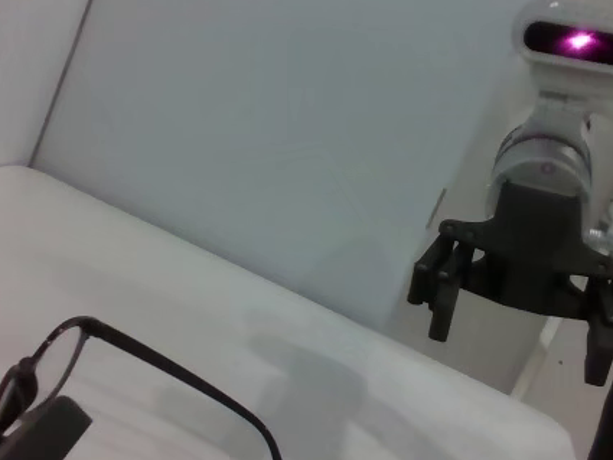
Question: Depth to pixel (354, 178), please. Give it in centimeters.
Answer: Approx. 84.0 cm.

Question: Estimate the camera's range to pixel (263, 364). Give it in centimeters.
Answer: Approx. 65.3 cm.

Question: What's the distance to pixel (466, 307) from the camera position? Give it in centimeters.
Answer: Approx. 204.2 cm.

Question: Please give distance of pixel (354, 178) from pixel (28, 257). Give it in centimeters.
Answer: Approx. 31.9 cm.

Question: Could you work out the distance between pixel (481, 129) and pixel (114, 41)? Give it in centimeters.
Answer: Approx. 37.9 cm.

Question: Which is nearer in depth, pixel (28, 257) or pixel (400, 206)?
Answer: Pixel (28, 257).

Question: How far away does pixel (481, 129) sit from the point where this was shot? Give it in centimeters.
Answer: Approx. 91.0 cm.

Question: Compute the norm of the vector from pixel (400, 206) to pixel (263, 364). Give it in centimeters.
Answer: Approx. 25.8 cm.

